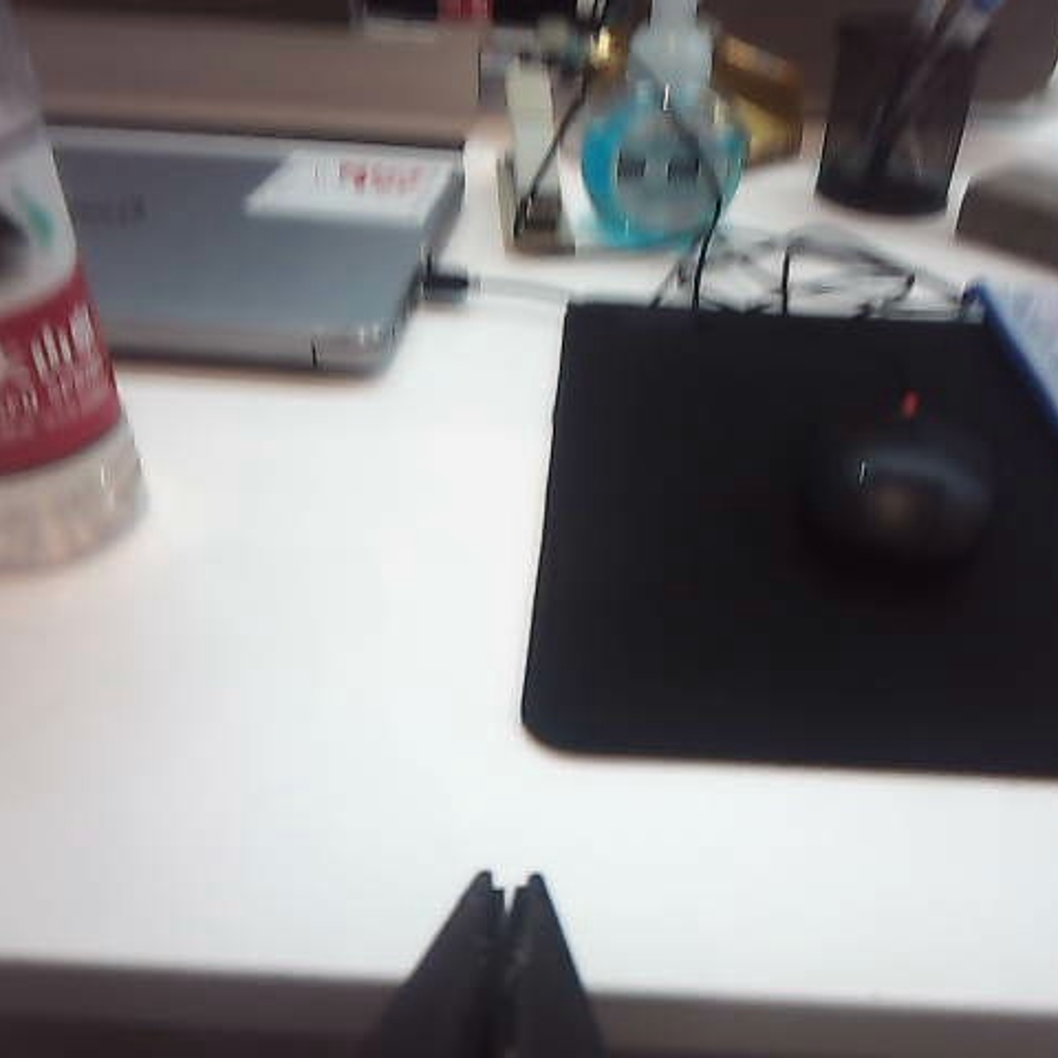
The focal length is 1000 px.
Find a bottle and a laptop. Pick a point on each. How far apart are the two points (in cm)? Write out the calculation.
Bottle: at (664, 153), depth ≈ 51.7 cm
Laptop: at (232, 247), depth ≈ 46.3 cm
Gap in the image plane ≈ 21.2 cm
Depth gap = 51.7 - 46.3 = 5.4 cm
Distance = √(gap in the image plane² + depth gap²) = √(21.2² + 5.4²) = 21.9 cm
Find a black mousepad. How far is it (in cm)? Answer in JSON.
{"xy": [704, 629], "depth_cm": 29.5}
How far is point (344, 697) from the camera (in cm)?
27.0
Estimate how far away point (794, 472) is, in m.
0.365
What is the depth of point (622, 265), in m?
0.528
